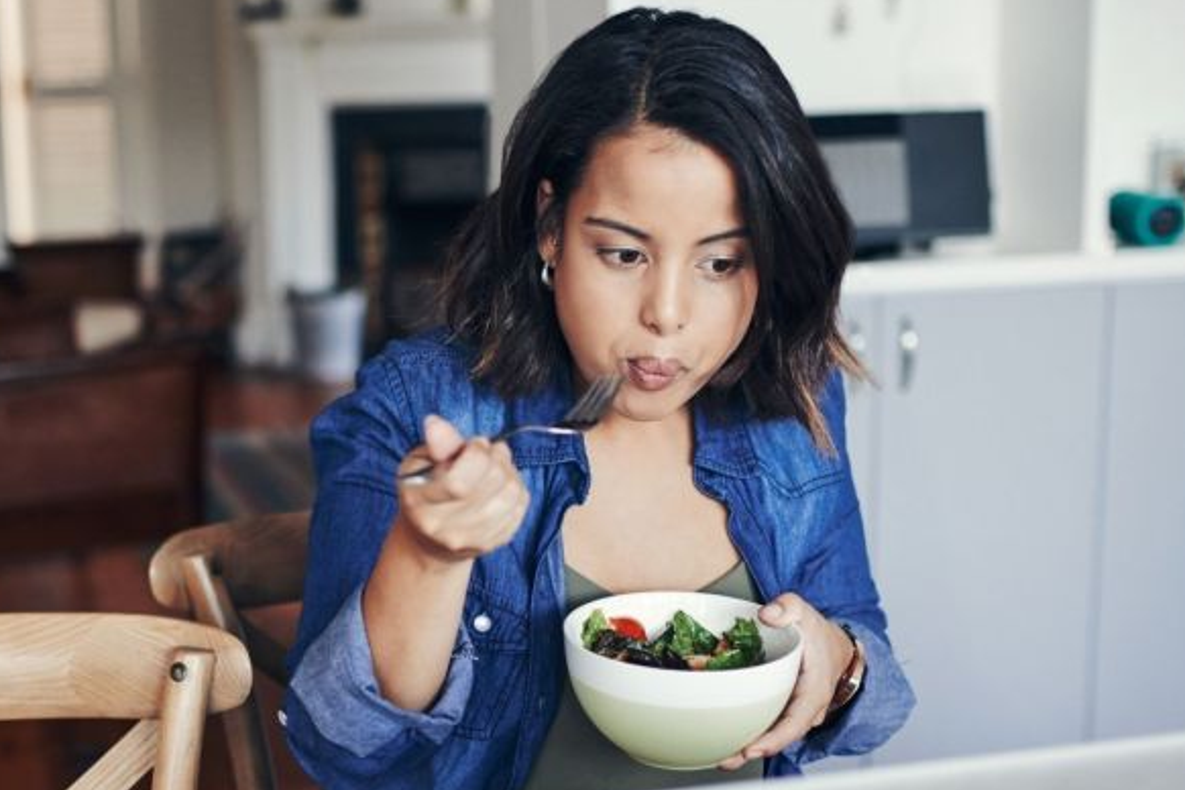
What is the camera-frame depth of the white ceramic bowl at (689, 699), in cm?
96.5
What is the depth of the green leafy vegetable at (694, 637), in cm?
106.8
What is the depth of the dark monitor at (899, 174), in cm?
279.7
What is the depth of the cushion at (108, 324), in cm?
597.7
